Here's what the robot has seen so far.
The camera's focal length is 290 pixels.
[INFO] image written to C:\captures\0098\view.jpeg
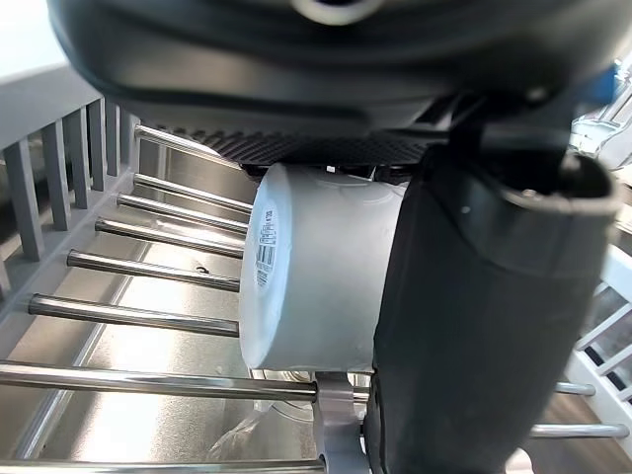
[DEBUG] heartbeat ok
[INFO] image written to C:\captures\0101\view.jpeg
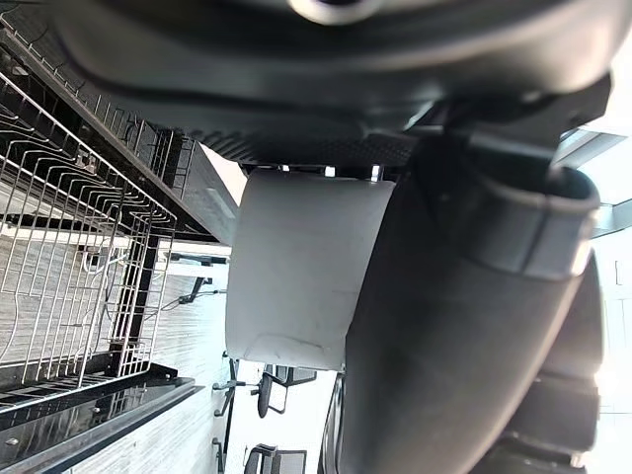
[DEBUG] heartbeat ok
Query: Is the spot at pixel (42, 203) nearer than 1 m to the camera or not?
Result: Yes
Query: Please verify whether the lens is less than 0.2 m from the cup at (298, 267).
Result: Yes
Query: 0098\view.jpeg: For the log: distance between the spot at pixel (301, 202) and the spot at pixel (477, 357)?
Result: 0.052 m
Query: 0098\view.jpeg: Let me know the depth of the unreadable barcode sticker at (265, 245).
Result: 0.087 m
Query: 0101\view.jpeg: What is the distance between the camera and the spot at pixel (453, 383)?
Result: 0.053 m
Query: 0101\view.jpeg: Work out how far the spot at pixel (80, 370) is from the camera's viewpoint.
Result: 0.464 m
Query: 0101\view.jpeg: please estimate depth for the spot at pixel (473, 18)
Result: 0.037 m
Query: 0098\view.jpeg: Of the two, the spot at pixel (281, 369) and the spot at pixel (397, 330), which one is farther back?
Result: The spot at pixel (281, 369)
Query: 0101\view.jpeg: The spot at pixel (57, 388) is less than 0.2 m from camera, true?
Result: No
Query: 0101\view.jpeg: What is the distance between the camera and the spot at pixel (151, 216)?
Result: 0.583 m
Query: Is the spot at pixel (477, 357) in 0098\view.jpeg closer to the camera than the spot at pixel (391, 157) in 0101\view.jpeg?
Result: Yes
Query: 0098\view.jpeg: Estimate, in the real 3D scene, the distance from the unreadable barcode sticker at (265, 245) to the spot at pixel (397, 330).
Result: 0.047 m
